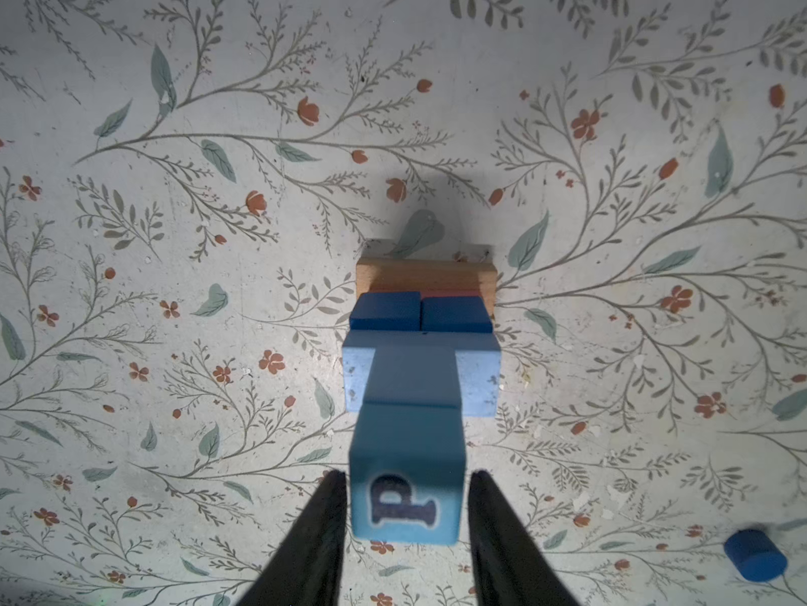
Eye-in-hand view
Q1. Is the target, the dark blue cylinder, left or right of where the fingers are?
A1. right

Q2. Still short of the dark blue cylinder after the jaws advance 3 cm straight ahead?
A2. yes

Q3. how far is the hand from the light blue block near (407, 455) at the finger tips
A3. about 1.9 cm

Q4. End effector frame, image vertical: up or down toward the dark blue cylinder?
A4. down

